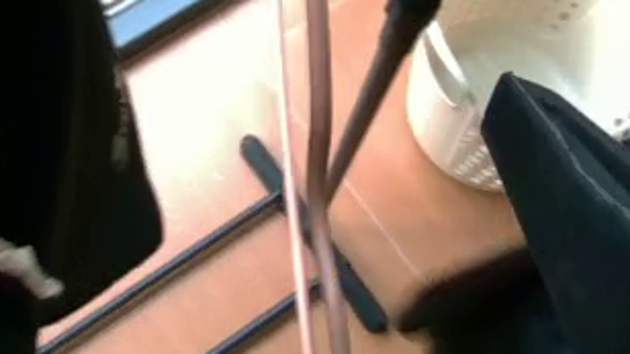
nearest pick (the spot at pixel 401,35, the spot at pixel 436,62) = the spot at pixel 401,35
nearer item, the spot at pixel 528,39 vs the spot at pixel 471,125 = the spot at pixel 471,125
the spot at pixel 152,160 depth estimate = 1.3 metres
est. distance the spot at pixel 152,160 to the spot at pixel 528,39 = 0.7 metres
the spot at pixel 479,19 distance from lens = 1.3 metres
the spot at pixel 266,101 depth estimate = 1.3 metres
